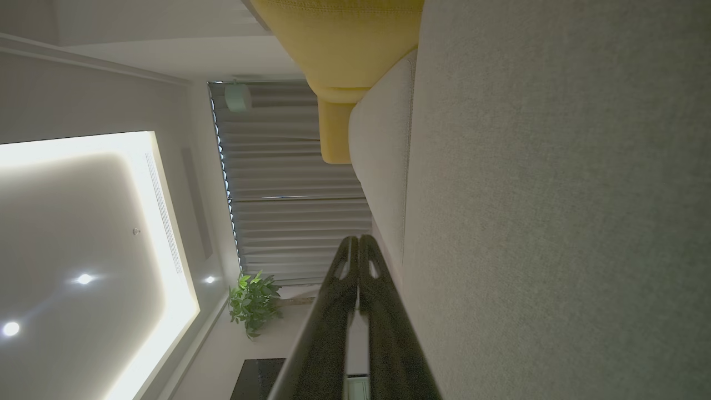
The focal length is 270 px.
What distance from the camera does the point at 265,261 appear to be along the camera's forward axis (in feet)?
13.848

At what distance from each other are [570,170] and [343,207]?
3.896 meters

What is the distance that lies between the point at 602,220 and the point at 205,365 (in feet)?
12.106

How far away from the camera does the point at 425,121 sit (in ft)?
1.125

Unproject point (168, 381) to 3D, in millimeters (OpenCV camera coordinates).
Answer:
(-1921, 1631, 2738)

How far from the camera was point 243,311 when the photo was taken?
3.393 metres

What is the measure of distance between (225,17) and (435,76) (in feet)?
5.809

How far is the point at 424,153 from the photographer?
351mm

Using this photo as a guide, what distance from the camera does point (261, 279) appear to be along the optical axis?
3.593 metres

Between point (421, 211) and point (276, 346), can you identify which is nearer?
point (421, 211)

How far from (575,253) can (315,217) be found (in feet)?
13.031

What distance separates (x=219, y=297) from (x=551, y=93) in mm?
4623

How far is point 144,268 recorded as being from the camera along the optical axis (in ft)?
8.550

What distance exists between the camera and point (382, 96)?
2.597 feet

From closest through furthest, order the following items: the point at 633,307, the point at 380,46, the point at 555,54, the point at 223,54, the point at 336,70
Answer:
the point at 633,307, the point at 555,54, the point at 380,46, the point at 336,70, the point at 223,54

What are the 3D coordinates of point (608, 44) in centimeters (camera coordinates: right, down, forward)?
(11.4, -8.0, 11.7)

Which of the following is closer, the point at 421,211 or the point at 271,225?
the point at 421,211

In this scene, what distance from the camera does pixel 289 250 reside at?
419.2 centimetres

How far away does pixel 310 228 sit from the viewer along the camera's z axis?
4.099m

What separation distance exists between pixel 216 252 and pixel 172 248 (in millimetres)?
1029

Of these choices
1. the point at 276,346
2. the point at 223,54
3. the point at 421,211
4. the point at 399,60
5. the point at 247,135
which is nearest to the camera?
the point at 421,211

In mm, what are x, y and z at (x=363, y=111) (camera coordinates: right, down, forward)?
(35, -516, 1270)

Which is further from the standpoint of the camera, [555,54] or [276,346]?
[276,346]
